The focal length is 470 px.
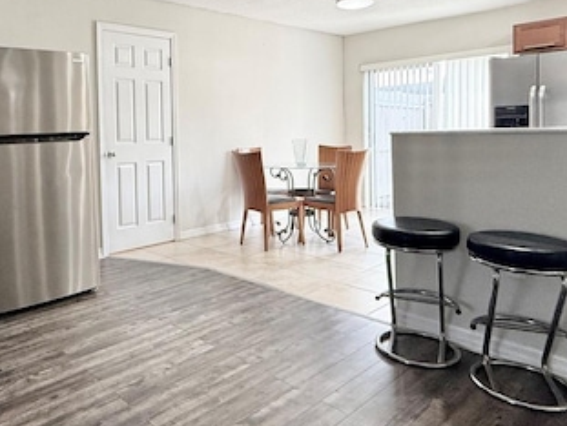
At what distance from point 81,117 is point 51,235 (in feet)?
2.75

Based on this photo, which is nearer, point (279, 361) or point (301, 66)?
point (279, 361)

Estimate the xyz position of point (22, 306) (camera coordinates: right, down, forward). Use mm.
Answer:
(-1711, 611, 2866)

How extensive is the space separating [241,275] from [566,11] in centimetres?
449

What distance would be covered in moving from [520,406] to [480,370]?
0.30 meters

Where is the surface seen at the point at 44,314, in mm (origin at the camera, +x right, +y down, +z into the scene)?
(-1577, 658, 2912)

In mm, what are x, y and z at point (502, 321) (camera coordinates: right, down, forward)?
(983, 480, 2577)

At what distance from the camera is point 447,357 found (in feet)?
8.73

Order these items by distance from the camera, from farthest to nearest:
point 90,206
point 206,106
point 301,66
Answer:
point 301,66, point 206,106, point 90,206

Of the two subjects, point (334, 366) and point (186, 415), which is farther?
point (334, 366)

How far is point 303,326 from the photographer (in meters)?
2.94

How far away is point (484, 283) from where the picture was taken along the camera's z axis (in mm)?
2733

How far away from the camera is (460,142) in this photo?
265 centimetres

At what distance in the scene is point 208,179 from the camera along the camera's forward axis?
5258 mm

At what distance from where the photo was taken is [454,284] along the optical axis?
112 inches

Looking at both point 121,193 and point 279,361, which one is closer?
point 279,361

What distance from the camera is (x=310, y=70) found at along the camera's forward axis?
6.44 meters

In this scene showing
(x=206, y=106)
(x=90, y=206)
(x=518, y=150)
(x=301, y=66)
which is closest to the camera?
(x=518, y=150)

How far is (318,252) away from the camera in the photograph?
4757mm

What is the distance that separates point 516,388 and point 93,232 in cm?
255

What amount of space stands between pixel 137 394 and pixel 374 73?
5.79 metres

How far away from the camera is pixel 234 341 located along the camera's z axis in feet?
8.84

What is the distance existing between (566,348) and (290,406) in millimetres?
1296
